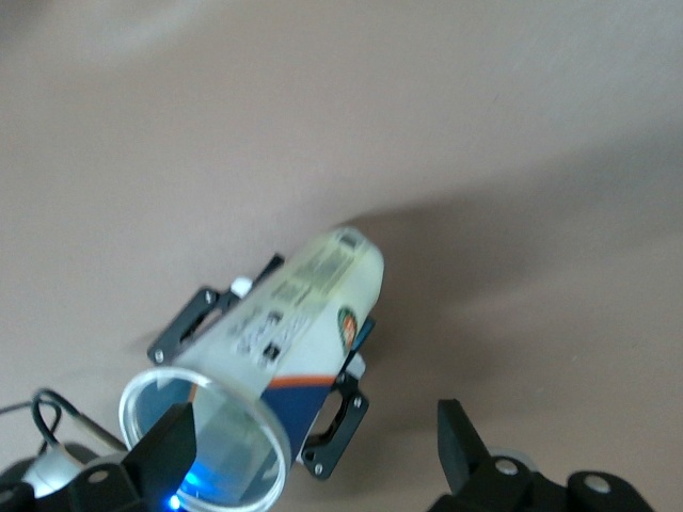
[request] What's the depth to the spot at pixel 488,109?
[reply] 28.1 centimetres
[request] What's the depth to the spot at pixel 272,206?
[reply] 34.8 centimetres
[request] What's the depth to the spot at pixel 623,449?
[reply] 31.8 centimetres
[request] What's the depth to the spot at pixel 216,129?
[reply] 34.5 centimetres
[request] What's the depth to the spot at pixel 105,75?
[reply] 36.4 centimetres
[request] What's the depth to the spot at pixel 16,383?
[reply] 53.6 centimetres
